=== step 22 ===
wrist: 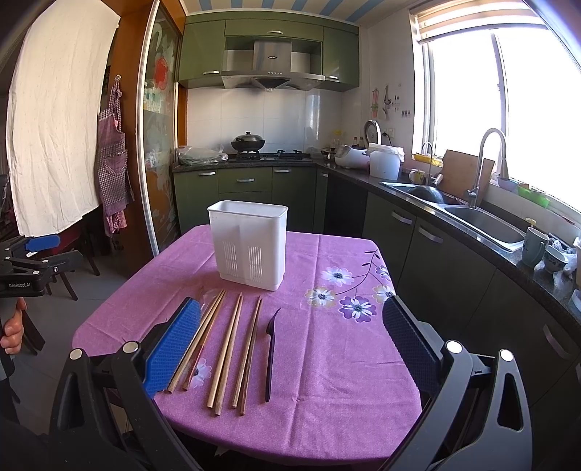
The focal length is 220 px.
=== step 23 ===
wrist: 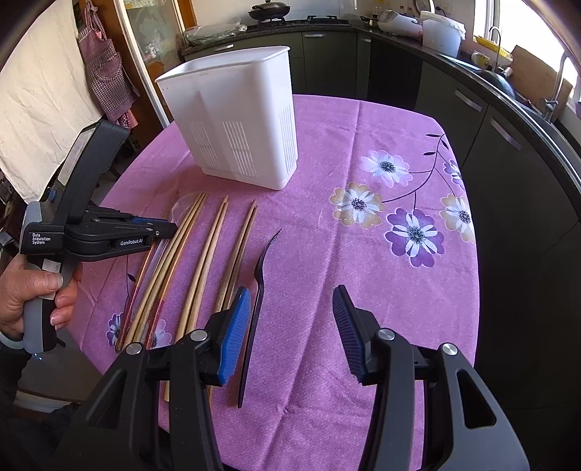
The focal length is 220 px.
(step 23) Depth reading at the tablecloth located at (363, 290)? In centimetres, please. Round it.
The depth is 19 cm.
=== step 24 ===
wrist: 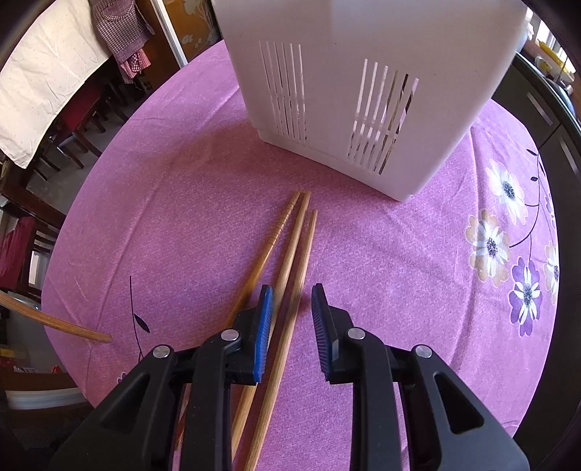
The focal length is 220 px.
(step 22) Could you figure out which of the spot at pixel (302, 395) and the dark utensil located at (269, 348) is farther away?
Looks like the dark utensil located at (269, 348).
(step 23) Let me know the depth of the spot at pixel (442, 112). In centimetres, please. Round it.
It's about 58 cm away.
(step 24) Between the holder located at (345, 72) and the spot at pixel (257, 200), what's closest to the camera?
The closer one is the holder located at (345, 72).
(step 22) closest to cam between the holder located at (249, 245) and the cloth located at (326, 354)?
The cloth sits closer.
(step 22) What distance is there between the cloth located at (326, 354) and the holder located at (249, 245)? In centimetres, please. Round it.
23 cm or so.
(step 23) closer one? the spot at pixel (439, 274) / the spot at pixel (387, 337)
The spot at pixel (387, 337) is nearer.
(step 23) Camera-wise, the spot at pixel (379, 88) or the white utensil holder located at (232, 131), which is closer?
The white utensil holder located at (232, 131) is in front.
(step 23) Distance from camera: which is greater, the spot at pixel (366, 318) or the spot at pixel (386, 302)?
Farther: the spot at pixel (386, 302)
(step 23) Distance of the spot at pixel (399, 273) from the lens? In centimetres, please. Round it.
It's about 19 cm away.
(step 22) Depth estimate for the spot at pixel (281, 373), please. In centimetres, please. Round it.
Looks like 27 cm.
